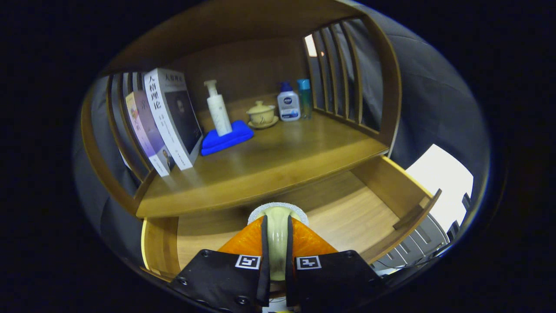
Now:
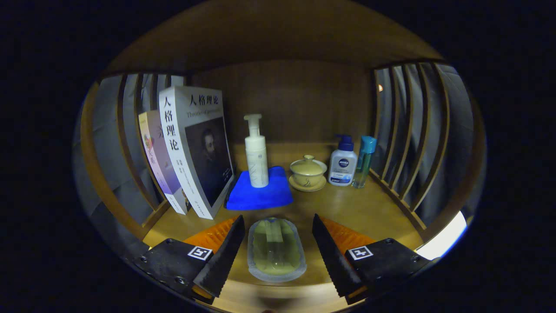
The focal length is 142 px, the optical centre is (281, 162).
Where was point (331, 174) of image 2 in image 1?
[281, 112]
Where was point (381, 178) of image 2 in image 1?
[325, 110]
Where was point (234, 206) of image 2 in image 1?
[208, 150]
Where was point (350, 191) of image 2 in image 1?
[301, 123]
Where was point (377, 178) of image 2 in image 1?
[322, 111]
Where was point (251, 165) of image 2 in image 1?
[215, 117]
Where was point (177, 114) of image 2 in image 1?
[159, 84]
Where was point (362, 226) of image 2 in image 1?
[317, 139]
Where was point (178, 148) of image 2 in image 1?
[160, 106]
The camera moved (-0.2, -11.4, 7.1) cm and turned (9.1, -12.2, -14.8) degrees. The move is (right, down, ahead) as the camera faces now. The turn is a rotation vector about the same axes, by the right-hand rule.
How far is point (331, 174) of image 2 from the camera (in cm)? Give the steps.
In image 1: (281, 112)
Lens distortion: too large to triangulate
Depth ≈ 32.5 cm
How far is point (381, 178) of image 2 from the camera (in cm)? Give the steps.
In image 1: (325, 110)
Lens distortion: too large to triangulate
Depth ≈ 30.7 cm
